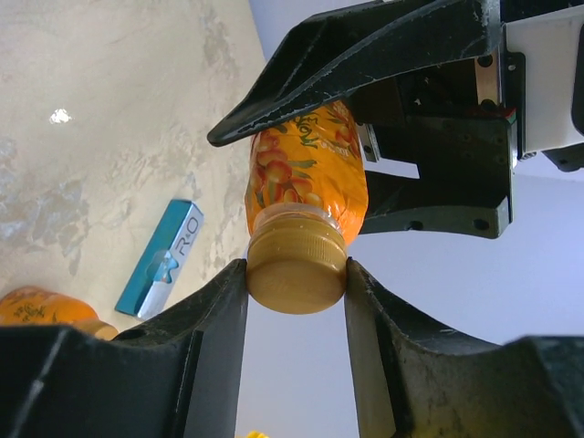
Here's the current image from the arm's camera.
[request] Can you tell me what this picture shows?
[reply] A black robotic gripper holds an orange container with a tan cap, with a blue-and-white box and another orange container lying on a pale, shiny surface.
[request] Tell me the distance from the viewpoint to the spot at (22,153). No need to be exact.
[reply] 14 inches
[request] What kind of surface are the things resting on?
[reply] A smooth, shiny, pale surface
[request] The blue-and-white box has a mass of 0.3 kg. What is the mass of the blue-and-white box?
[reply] The blue-and-white box has a mass of 0.3 kg.
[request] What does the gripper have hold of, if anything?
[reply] An orange bottle with a tan cap
[request] From where this photo was taken, how far away is the spot at (375,316)? No need to be exact.
[reply] 3 inches
